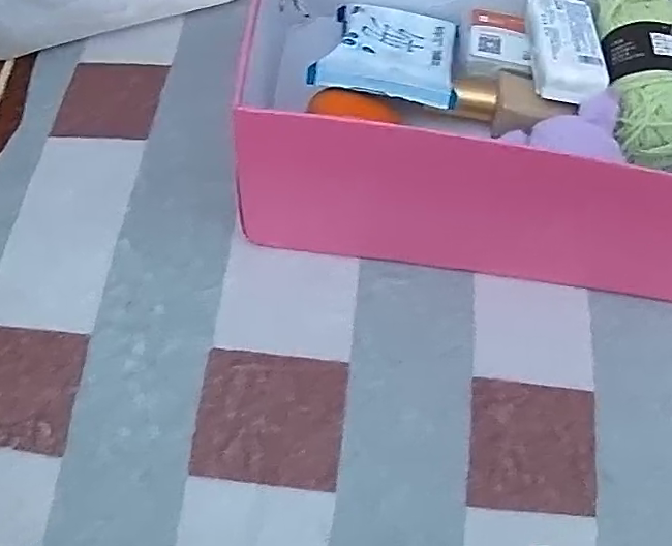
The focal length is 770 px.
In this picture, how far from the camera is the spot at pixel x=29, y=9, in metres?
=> 0.476
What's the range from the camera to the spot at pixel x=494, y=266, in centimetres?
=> 41.9
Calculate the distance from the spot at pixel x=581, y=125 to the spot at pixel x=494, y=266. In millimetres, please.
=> 100
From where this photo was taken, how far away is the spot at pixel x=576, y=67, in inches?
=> 17.3
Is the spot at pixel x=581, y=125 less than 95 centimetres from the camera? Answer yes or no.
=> yes
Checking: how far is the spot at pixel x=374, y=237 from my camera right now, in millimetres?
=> 409
